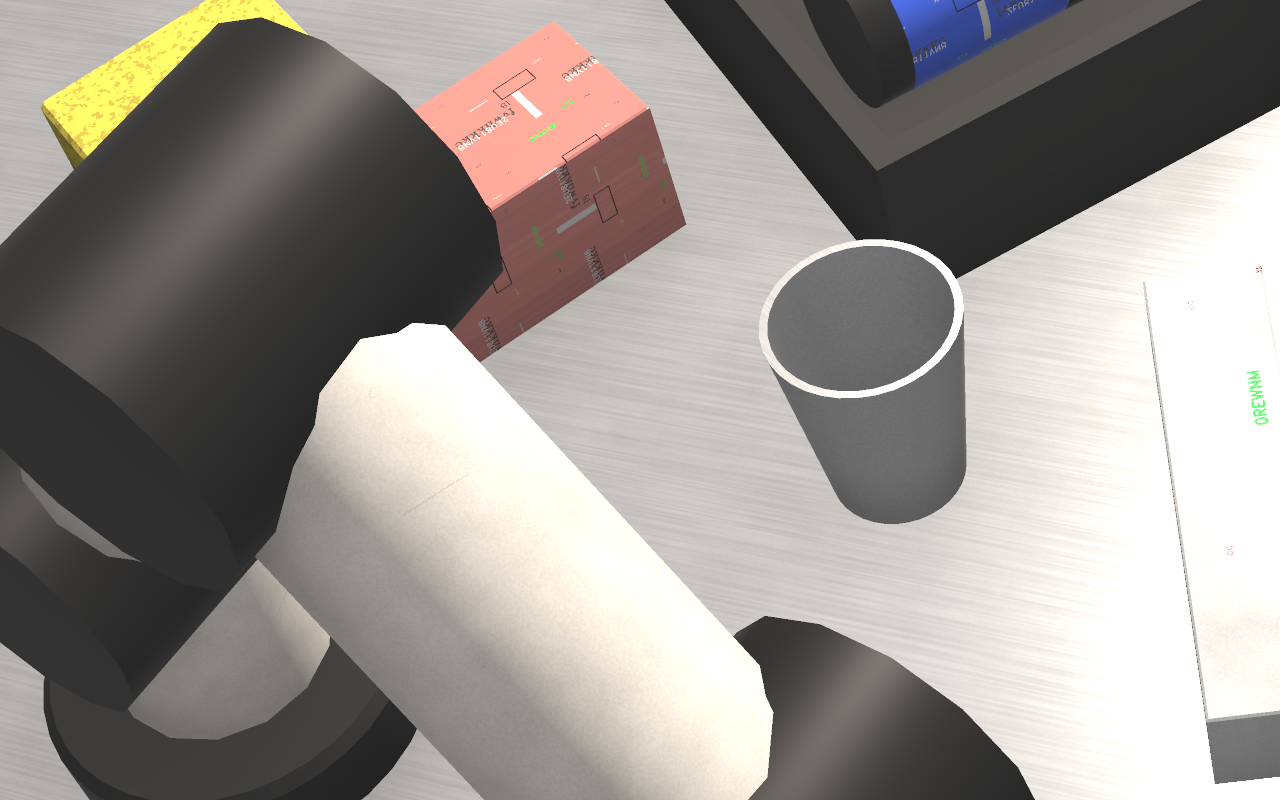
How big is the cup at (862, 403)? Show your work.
Real size ≈ 10.2 cm
Opposite edges: (859, 240), (865, 519)
Size in pixels = √((865 − 859)² + (519 − 240)²) = 279 px
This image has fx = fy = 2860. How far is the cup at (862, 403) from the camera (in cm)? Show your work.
Distance = focal length × real size / size in pixels = 2860 × 10.2 / 279 = 104.6 cm
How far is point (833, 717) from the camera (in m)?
0.76
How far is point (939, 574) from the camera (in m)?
1.00
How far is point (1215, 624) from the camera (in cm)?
92.1
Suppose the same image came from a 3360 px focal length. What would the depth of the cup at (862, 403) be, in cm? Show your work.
Distance = focal length × real size / size in pixels = 3360 × 10.2 / 279 = 122.8 cm
